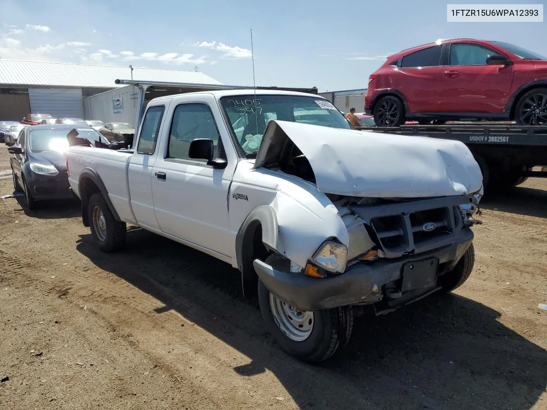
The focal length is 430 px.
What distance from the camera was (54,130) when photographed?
9.62 m

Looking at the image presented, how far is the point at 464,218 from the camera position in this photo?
11.4 ft

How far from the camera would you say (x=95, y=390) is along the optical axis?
2949 millimetres

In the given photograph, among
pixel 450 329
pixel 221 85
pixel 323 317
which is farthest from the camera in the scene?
pixel 221 85

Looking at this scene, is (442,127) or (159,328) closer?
(159,328)

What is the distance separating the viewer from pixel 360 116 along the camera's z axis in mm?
21125

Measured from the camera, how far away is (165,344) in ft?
11.5

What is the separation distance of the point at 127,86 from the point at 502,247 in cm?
2345

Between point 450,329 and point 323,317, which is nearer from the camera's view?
point 323,317

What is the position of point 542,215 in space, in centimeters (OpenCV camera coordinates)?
(464, 17, 742)

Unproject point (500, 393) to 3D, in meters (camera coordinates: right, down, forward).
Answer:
(1.49, 1.23, 2.82)

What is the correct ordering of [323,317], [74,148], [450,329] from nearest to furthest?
[323,317], [450,329], [74,148]

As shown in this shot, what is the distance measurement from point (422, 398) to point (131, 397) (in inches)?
75.2

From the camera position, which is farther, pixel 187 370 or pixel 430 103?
pixel 430 103

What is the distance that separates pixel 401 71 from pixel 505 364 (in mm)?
6681

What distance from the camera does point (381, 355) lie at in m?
3.28

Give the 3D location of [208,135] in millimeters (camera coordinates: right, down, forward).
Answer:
(-622, -667, 4125)

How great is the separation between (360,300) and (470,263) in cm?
169

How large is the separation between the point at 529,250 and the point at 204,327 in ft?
14.3

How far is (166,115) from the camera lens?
4.60m

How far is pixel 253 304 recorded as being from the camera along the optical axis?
4.20m

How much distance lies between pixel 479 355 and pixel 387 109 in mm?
6652

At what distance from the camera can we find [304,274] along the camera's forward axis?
277 cm
